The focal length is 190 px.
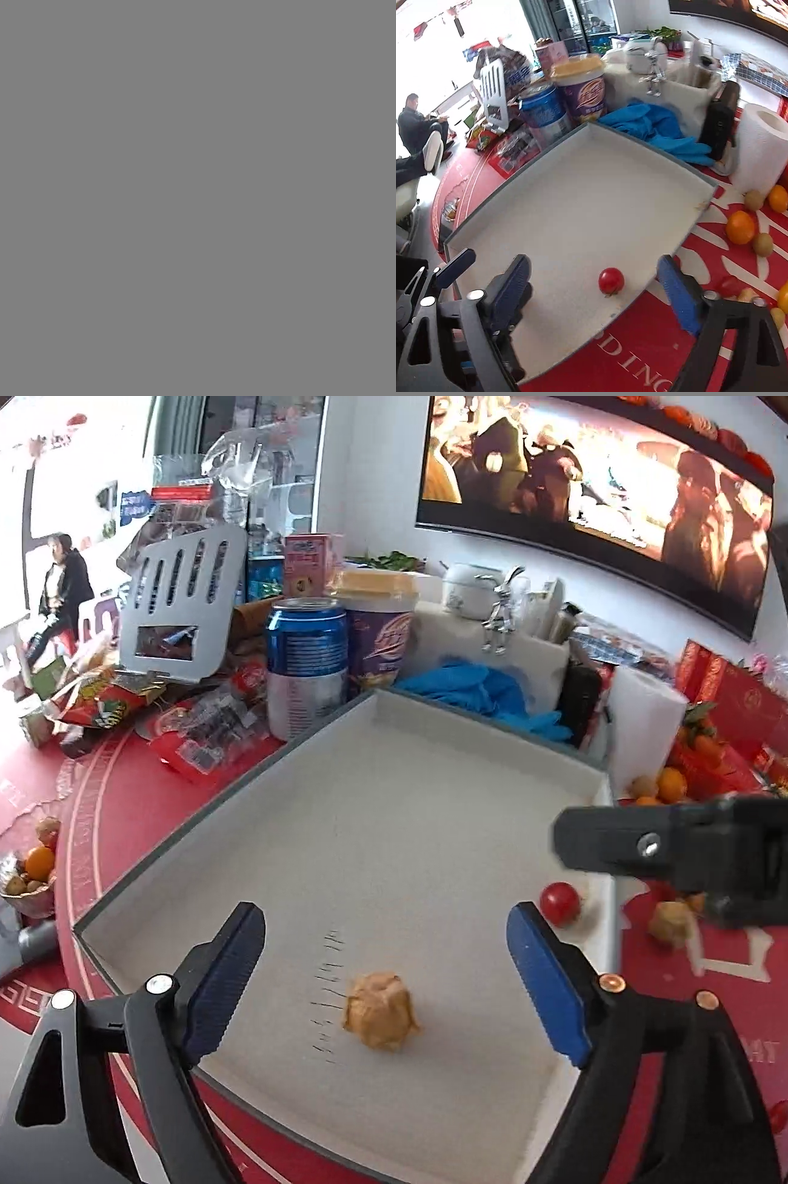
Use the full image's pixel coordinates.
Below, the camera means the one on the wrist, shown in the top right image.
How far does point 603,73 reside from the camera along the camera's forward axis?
8.82 inches

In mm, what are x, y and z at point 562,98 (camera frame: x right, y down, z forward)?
(-42, -140, 239)

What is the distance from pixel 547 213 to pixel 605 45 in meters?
2.086

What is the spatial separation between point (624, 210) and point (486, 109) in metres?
0.366

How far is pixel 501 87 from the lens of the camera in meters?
0.234

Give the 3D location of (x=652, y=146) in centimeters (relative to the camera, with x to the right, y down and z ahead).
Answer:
(7.1, -5.9, 20.8)

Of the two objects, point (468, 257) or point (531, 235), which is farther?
point (531, 235)

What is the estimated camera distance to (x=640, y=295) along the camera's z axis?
14.8cm

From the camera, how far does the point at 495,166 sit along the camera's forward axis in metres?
0.292

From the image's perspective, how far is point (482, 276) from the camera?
186 millimetres

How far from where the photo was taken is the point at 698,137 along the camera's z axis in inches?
8.38

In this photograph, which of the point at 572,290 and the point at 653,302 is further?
the point at 572,290

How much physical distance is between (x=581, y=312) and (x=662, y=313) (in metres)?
0.075

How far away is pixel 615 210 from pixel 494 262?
16.0 cm

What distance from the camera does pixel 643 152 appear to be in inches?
8.77

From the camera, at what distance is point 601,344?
0.127 metres

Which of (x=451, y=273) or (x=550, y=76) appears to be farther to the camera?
(x=550, y=76)
